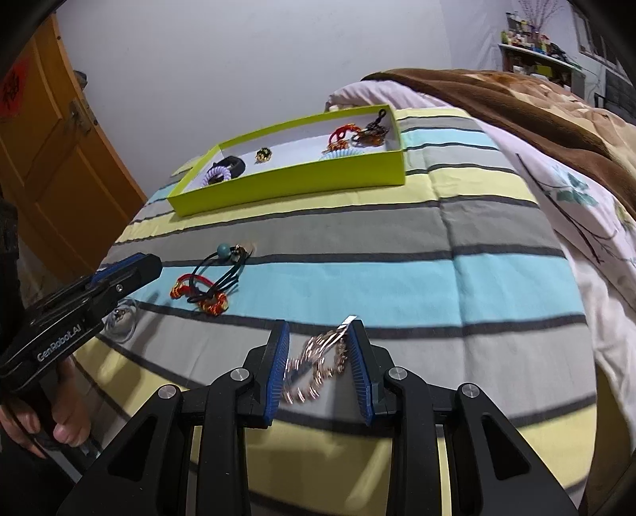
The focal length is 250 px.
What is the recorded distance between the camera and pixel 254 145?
1.118 feet

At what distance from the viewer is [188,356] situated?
147mm

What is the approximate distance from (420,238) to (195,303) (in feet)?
0.57

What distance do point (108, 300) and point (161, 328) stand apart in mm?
73

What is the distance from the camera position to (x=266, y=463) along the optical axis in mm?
93

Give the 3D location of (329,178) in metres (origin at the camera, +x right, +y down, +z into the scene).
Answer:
(0.011, -0.077, 0.205)

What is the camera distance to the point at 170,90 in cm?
80.1

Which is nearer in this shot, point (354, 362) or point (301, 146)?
point (354, 362)

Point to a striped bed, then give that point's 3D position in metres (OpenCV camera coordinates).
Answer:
[437, 254], at (0.077, -0.007, 0.141)

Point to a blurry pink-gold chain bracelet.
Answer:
(314, 365)

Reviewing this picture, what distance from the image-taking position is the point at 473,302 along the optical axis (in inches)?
4.50

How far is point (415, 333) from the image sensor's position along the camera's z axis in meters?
0.12

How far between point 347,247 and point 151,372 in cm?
17.8

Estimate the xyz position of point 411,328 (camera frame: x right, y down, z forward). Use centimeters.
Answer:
(5.0, 3.3, 12.0)

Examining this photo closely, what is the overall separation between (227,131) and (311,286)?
1.25 metres

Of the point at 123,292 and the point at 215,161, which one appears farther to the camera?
the point at 215,161

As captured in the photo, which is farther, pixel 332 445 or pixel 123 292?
pixel 123 292

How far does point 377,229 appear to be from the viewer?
170 millimetres

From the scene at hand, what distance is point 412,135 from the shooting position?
248 millimetres
